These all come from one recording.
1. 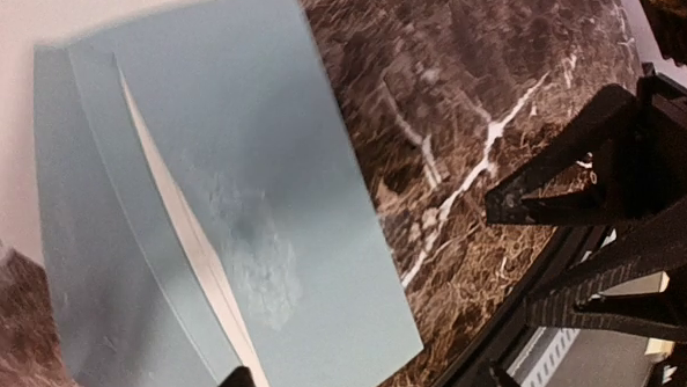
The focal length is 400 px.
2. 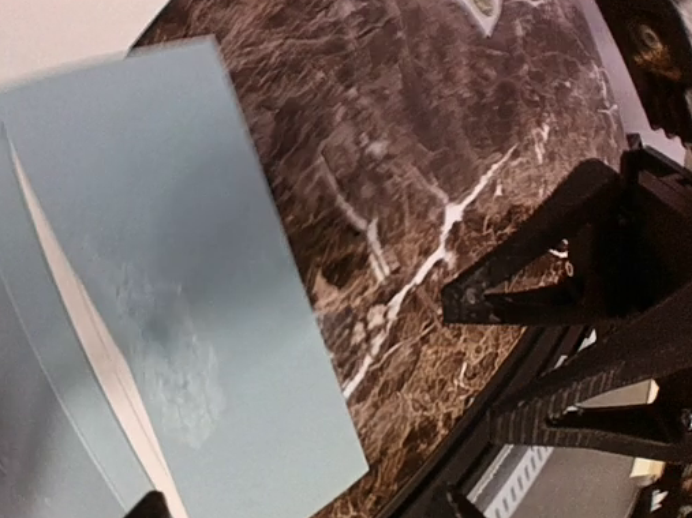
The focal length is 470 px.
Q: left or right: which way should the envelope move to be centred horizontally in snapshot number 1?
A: Right.
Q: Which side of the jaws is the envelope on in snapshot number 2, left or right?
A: Left.
